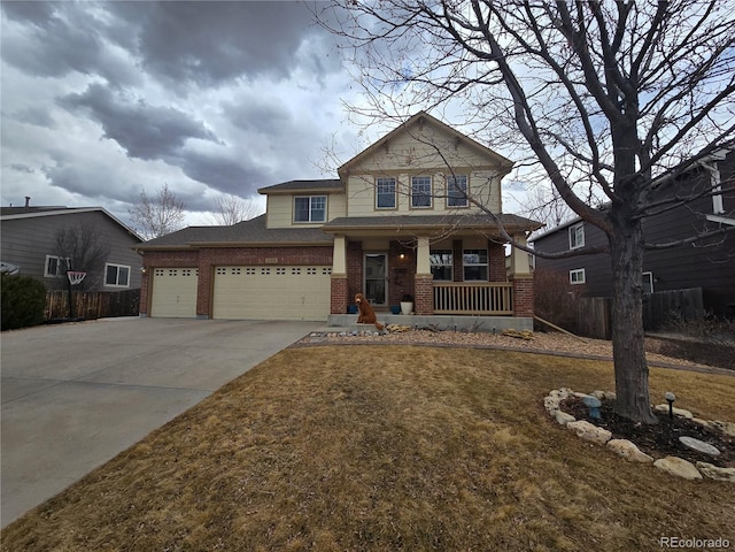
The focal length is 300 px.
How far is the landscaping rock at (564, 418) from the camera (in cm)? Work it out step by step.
Edge pixels: (553, 411), (574, 421)
Physical size ≈ 26.2 cm
Size in pixels = √((574 − 553)² + (421 − 411)²) = 23 px
Distance from the camera = focal length × physical size ÷ size in pixels = 300 × 26.2 ÷ 23 = 341.7 cm
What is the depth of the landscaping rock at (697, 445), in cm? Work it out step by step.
Edge pixels: (678, 439), (720, 453)
Physical size ≈ 41.9 cm
Size in pixels = √((720 − 678)² + (453 − 439)²) = 44 px
Distance from the camera = focal length × physical size ÷ size in pixels = 300 × 41.9 ÷ 44 = 285.7 cm
